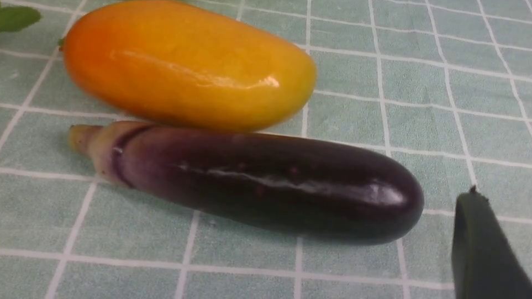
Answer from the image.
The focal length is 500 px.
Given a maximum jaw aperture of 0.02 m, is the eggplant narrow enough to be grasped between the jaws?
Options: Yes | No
No
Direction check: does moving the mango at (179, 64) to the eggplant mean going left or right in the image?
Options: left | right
right
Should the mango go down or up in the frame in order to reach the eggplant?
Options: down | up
down
